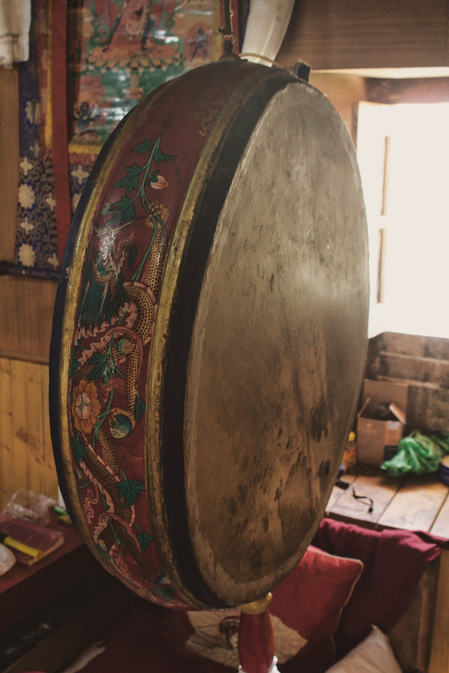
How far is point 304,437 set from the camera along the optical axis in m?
1.08

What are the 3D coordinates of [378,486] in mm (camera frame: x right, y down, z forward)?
(613, 597, 2445)

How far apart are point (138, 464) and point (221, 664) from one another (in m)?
1.80

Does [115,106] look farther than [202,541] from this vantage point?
Yes

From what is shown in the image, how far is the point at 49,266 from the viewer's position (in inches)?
105

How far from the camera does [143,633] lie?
2445 mm

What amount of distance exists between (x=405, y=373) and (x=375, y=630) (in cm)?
105

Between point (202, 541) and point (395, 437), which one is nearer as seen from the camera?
point (202, 541)

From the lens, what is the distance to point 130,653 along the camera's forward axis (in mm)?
2363

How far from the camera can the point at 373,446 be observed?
8.44 ft

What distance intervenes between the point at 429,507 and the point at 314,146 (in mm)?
1692

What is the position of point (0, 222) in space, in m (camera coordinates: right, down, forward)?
(-1.01, -0.51, 2.78)

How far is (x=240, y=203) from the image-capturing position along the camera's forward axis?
77 cm

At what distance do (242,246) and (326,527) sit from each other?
1.72m

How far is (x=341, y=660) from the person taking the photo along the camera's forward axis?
198 centimetres

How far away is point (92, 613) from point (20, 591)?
0.58 meters

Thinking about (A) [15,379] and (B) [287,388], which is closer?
(B) [287,388]

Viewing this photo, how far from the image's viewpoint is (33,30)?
98.7 inches

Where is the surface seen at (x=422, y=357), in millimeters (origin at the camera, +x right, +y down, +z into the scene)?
(842, 91, 2617)

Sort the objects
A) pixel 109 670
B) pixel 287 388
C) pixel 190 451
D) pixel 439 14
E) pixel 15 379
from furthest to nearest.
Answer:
pixel 15 379
pixel 109 670
pixel 439 14
pixel 287 388
pixel 190 451

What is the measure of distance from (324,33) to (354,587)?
6.19ft

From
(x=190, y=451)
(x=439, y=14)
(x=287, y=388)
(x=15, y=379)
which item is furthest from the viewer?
(x=15, y=379)

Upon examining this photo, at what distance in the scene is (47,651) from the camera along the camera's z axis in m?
2.39
